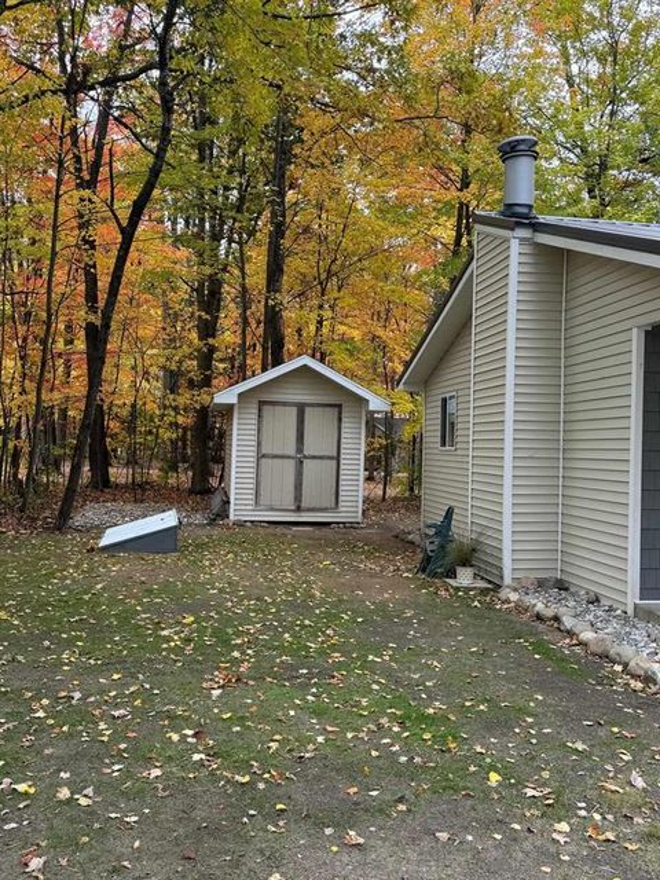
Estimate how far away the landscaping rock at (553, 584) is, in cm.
700.6
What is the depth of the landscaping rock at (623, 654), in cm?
480.9
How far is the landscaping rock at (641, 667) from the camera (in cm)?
453.1
